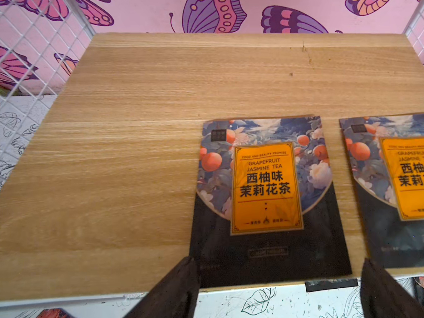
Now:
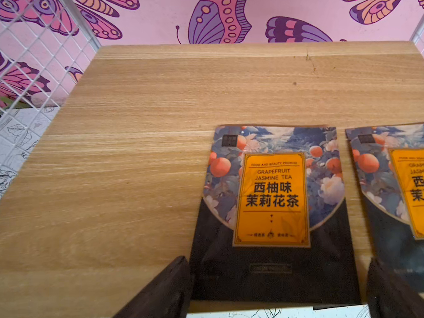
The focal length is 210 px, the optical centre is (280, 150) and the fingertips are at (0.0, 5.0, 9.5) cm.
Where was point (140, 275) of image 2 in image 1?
[145, 255]
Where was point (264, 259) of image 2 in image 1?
[262, 244]
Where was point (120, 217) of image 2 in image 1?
[123, 202]
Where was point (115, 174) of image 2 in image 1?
[116, 160]
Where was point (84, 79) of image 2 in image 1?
[80, 67]
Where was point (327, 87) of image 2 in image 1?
[322, 78]
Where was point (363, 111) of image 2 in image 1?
[357, 102]
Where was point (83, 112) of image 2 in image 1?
[81, 100]
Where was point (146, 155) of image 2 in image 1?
[146, 143]
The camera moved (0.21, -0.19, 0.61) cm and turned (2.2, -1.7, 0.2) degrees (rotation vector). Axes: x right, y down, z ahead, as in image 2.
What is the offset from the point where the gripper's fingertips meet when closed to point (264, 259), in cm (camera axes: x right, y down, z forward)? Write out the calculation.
In image 1: (262, 244)
Lens distortion: small
Corrected for the turn = (262, 244) rotated by (-2.2, 1.7, -0.2) degrees = (268, 254)
Shift in y = 254 - 259 = -5 px, too small to triangulate
Estimated depth ~ 10.0 cm
Right of the camera ~ -0.7 cm
Down from the camera ~ 4.9 cm
From the fingertips = (right, down, depth) - fingertips = (-0.7, 4.9, 10.0) - (0.0, 5.0, 9.5) = (-0.7, -0.1, 0.5) cm
Between the fingers? yes
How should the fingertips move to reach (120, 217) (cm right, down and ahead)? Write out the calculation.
In image 1: (123, 202)
Lens distortion: small, but non-square pixels can throw off triangulation
Estimated depth ~ 11.3 cm
Right of the camera ~ -8.6 cm
Down from the camera ~ 3.4 cm
From the fingertips = (right, down, depth) - fingertips = (-8.6, 3.4, 11.3) - (0.0, 5.0, 9.5) = (-8.6, -1.6, 1.8) cm
Between the fingers? no
